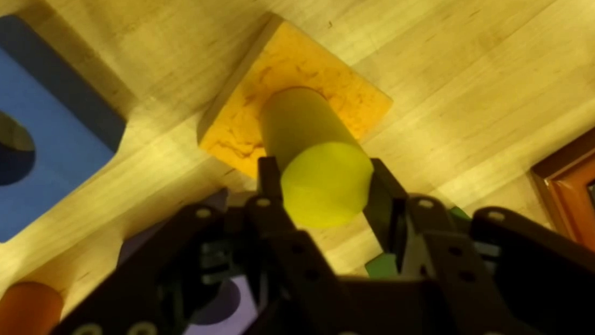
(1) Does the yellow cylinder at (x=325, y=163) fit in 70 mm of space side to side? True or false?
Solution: True.
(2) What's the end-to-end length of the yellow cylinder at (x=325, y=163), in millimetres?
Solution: 67
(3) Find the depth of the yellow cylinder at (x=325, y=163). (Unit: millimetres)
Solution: 153
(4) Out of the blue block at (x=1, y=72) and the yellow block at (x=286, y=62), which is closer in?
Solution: blue block
